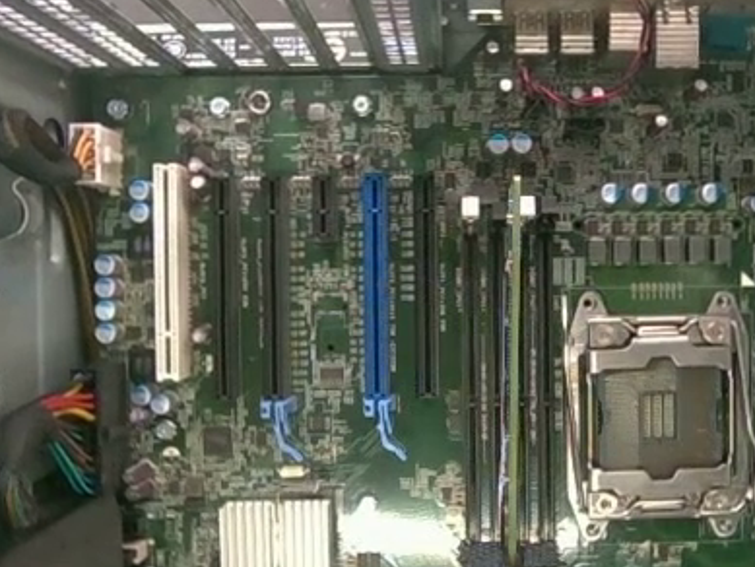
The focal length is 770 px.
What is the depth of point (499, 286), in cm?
31.9
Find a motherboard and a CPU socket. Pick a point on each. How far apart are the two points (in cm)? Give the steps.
Motherboard: pixel (398, 301), depth ~ 32.0 cm
CPU socket: pixel (656, 408), depth ~ 32.1 cm
Offset across the image ~ 11.7 cm
Depth offset = 32.1 - 32.0 = 0.1 cm
Distance = sqrt(offset across the image**2 + depth offset**2) = sqrt(11.7**2 + 0.1**2) = 11.7 cm
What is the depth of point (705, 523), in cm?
32.4
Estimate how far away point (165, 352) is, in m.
0.304
